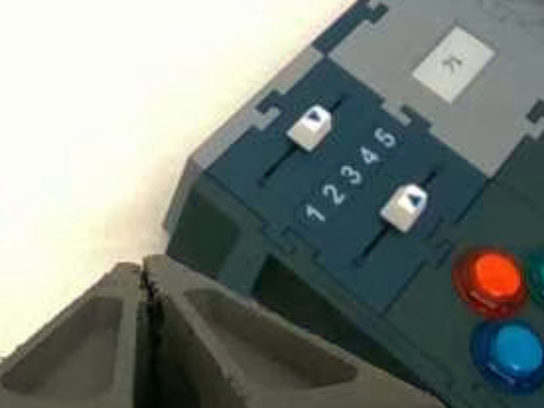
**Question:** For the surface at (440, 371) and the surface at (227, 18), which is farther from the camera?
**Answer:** surface at (227, 18)

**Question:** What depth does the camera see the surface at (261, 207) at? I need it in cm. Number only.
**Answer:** 40.1

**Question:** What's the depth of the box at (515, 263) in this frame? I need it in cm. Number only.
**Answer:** 42.7

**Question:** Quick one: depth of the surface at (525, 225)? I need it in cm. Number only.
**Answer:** 43.9

